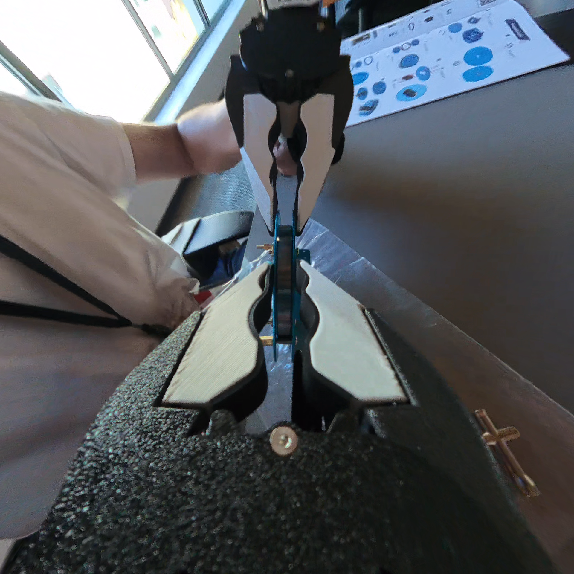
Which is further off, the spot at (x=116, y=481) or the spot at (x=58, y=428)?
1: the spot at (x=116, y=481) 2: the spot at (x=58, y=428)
2
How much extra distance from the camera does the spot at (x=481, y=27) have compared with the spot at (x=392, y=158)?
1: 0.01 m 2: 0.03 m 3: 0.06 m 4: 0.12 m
3
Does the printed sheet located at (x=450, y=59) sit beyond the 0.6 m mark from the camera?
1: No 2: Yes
1
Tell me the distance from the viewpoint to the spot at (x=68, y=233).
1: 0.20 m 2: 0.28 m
2
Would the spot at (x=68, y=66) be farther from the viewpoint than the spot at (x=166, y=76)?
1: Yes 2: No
2
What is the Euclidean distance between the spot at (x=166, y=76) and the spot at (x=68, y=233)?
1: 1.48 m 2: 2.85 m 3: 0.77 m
2
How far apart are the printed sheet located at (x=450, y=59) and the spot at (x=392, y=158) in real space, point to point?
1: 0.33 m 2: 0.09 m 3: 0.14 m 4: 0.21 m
4
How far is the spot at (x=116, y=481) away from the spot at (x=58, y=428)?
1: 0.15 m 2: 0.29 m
2
